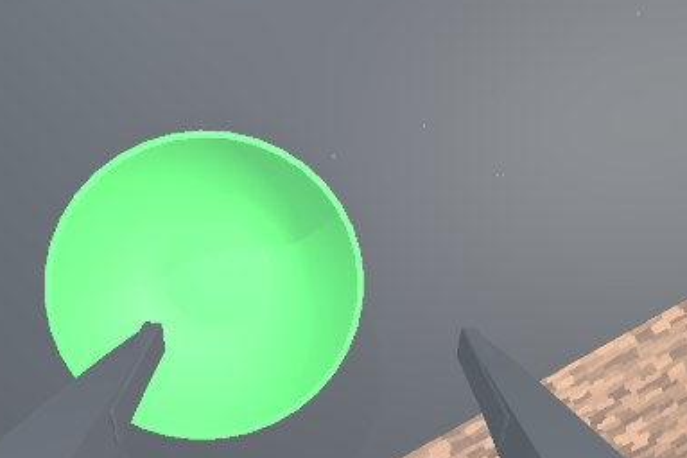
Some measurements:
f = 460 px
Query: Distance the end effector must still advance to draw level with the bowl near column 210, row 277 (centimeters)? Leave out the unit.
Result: 11.1
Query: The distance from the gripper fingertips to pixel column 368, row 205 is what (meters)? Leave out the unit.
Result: 0.146
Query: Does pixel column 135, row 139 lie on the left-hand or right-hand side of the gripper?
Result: left
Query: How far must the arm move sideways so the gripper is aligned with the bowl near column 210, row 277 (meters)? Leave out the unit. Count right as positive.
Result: -0.060
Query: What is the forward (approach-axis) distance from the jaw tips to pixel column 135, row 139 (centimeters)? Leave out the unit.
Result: 13.5
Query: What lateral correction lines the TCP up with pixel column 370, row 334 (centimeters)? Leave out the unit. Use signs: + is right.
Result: 3.5
